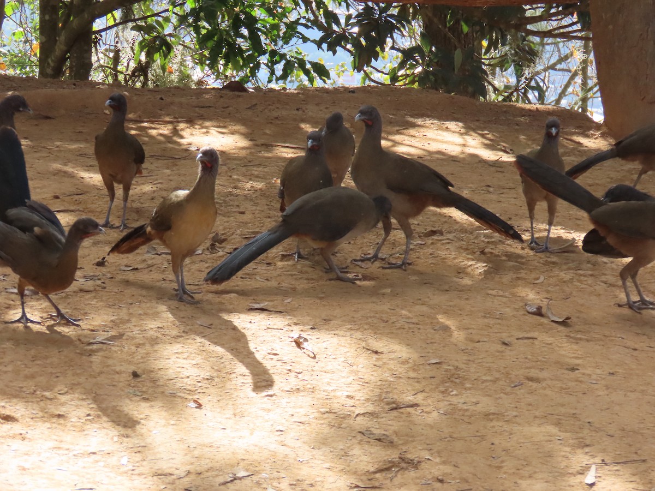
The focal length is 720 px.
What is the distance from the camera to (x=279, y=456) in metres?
2.98

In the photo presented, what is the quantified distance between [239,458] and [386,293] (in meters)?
2.43

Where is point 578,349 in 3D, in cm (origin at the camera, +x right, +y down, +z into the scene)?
(149, 62, 426)

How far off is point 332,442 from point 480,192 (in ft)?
15.9

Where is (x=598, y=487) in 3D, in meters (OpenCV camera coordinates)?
(1.05, 0.94, 2.80)

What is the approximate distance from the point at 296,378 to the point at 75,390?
1083mm

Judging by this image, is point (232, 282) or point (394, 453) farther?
point (232, 282)

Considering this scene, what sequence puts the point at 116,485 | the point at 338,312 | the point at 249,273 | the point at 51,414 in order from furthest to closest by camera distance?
the point at 249,273
the point at 338,312
the point at 51,414
the point at 116,485

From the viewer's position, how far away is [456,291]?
206 inches

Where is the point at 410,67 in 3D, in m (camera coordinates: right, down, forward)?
(1.44, -3.10, 12.55)

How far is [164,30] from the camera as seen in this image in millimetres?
12938

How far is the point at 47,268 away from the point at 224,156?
13.8ft

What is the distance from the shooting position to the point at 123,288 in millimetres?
4926

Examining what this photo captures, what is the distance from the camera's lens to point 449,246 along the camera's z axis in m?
6.17

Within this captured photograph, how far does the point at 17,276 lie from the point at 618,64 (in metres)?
7.50

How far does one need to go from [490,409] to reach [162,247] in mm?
3422

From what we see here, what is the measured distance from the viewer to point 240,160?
26.2 ft

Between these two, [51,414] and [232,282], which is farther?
[232,282]

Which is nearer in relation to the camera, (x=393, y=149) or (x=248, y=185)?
(x=248, y=185)

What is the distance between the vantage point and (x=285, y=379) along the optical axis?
12.2ft

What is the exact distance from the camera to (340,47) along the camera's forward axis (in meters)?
11.9

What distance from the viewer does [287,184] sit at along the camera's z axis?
19.2 ft

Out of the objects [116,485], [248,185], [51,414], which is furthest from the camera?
[248,185]
